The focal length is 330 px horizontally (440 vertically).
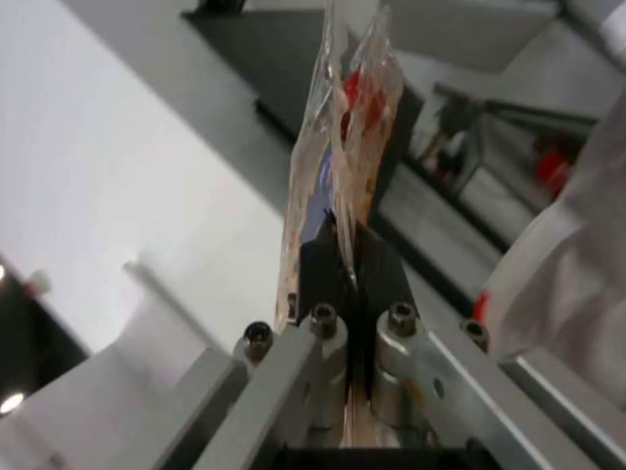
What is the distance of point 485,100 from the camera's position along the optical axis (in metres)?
2.471

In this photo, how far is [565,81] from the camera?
2281 millimetres

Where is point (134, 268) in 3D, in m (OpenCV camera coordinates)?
(-0.649, 0.092, 1.179)

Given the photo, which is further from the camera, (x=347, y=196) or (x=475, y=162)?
(x=475, y=162)

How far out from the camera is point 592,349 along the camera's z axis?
1.002 feet

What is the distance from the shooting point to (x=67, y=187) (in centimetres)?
116.1

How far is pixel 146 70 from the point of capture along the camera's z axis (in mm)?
950

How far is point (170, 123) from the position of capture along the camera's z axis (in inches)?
36.75

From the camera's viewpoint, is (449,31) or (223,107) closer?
(223,107)

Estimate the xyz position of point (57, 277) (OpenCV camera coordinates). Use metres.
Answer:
(-1.066, 0.133, 1.350)

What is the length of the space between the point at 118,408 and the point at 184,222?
1.971 ft

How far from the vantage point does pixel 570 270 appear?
1.008ft

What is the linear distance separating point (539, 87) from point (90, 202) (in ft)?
9.231

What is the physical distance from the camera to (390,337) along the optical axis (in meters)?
0.094

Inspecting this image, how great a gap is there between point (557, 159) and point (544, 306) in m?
2.674

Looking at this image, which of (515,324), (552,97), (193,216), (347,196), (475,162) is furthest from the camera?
(552,97)

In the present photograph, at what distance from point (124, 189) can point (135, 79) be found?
29.0cm

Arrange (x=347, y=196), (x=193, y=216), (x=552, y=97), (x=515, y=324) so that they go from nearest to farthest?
(x=347, y=196)
(x=515, y=324)
(x=193, y=216)
(x=552, y=97)

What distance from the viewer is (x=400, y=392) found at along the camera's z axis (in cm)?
9.5

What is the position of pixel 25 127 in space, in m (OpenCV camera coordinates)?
(-1.008, -0.282, 1.135)

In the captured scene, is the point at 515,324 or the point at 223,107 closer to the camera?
the point at 515,324

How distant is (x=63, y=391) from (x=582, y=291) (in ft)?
4.488

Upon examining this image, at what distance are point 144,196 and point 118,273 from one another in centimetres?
32.0
